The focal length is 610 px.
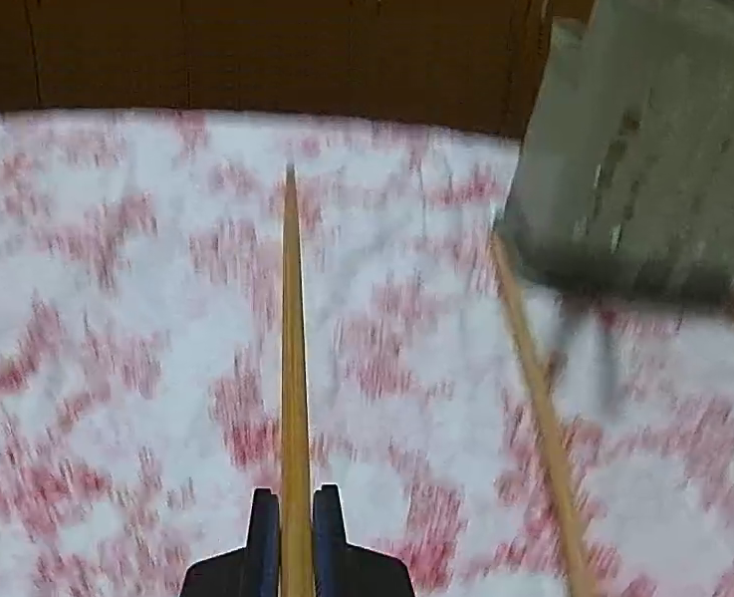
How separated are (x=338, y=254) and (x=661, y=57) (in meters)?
0.157

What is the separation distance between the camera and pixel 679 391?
23.7cm

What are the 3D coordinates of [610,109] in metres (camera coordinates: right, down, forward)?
(0.093, -0.072, 0.213)

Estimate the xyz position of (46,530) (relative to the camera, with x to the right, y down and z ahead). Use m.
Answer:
(-0.089, 0.065, 0.147)

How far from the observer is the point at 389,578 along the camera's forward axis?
86 mm

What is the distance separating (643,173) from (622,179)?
0.010 meters

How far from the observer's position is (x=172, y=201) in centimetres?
27.7

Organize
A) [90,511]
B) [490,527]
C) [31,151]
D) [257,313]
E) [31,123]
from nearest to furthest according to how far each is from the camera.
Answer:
[90,511] → [490,527] → [257,313] → [31,151] → [31,123]

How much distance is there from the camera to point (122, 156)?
0.993 feet

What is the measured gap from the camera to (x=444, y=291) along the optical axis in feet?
0.845

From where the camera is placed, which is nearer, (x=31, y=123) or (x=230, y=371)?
(x=230, y=371)

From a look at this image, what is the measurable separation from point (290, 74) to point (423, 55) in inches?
12.12

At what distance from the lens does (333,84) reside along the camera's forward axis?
4.498 ft

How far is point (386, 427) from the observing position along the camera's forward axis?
199mm

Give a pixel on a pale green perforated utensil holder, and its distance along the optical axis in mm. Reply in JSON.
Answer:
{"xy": [667, 145], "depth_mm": 225}

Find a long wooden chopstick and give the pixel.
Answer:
[294,354]

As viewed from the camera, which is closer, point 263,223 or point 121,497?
point 121,497

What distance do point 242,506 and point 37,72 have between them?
1.436 metres

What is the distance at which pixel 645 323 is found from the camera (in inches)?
10.58
